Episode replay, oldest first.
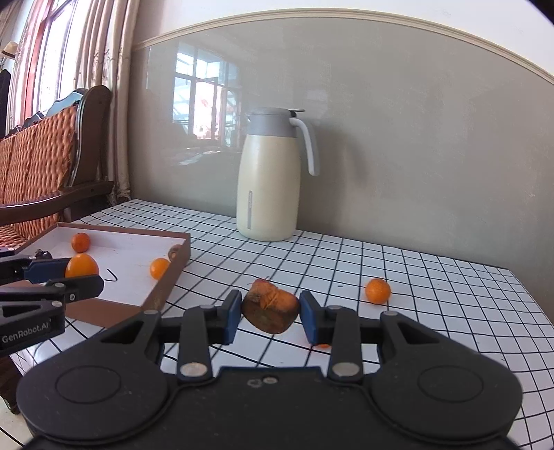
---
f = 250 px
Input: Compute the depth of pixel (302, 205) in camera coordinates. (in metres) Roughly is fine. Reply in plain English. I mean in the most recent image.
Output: Somewhere near 0.64 metres.
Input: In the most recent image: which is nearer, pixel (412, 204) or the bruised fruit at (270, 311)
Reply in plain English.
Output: Pretty sure it's the bruised fruit at (270, 311).
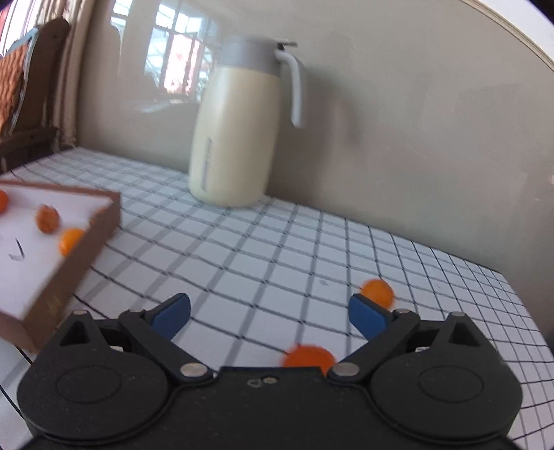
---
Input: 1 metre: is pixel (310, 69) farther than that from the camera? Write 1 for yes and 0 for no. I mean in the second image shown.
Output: 0
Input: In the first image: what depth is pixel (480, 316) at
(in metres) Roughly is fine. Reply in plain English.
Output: 0.31 metres or so.
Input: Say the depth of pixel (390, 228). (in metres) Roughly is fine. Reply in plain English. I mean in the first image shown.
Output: I'd say 0.58 metres.
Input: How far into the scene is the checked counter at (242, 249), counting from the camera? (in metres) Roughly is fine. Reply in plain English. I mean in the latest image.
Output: Roughly 0.30 metres.
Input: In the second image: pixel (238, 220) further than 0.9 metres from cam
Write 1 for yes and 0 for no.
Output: 0
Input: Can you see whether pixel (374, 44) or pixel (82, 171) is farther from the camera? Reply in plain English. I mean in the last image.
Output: I think pixel (82, 171).
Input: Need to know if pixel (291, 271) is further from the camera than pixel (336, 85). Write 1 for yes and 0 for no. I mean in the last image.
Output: 0
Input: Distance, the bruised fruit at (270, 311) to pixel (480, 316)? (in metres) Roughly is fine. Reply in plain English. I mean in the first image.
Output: Approximately 0.41 metres.
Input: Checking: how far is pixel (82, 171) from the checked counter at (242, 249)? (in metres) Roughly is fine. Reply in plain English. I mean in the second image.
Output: Approximately 0.39 metres.
